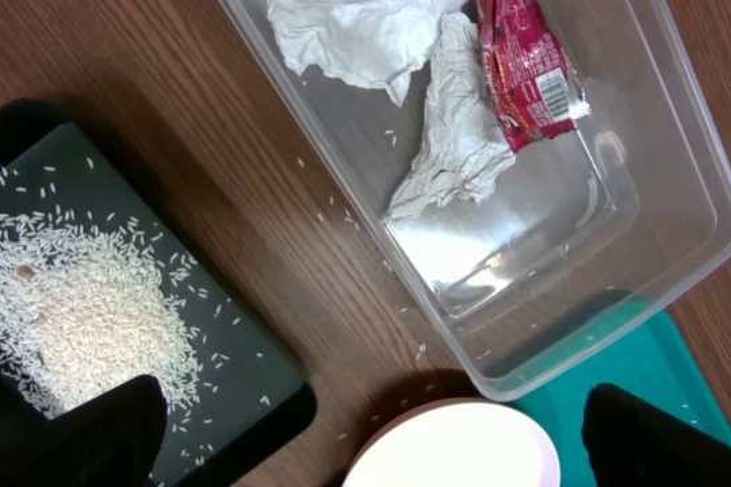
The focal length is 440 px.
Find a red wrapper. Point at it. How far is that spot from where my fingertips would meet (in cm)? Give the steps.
Where the fingertips would meet: at (371, 400), depth ≈ 9.5 cm
Red wrapper: at (527, 66), depth ≈ 28.3 cm
Ahead = object depth − fingertip depth = 28.3 − 9.5 = 18.8 cm
Right of the fingertips ≈ 9.8 cm
Down from the fingertips ≈ -14.9 cm
Straight-line distance = √(ahead² + right² + down²) = √(18.8² + 9.8² + (-14.9)²) = 25.9 cm
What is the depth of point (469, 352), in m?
0.356
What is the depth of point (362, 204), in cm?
31.4
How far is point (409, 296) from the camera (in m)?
0.341
